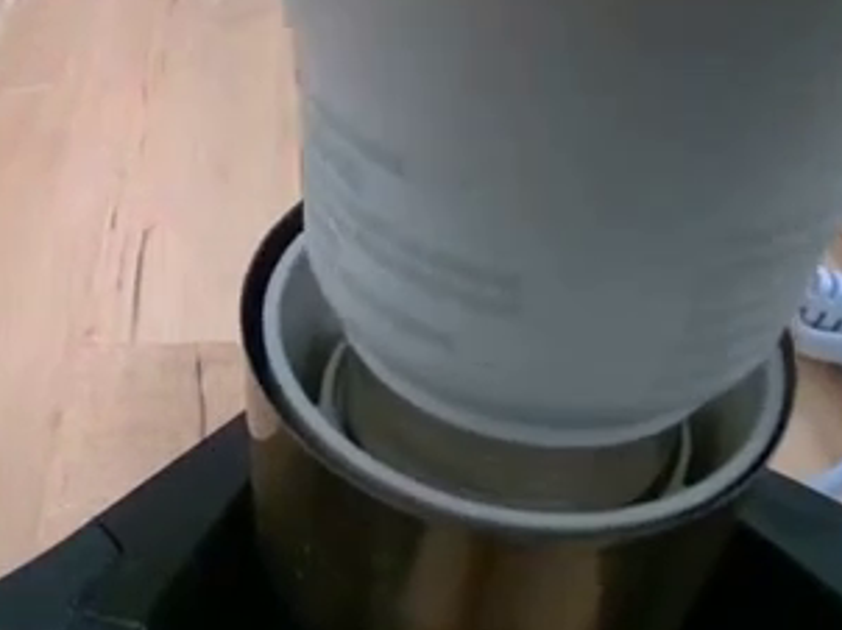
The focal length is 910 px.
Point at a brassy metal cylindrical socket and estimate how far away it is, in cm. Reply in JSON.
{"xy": [486, 564], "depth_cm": 6.5}
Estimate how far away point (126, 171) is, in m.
0.216
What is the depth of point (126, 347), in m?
0.170
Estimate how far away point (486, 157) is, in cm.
4.9
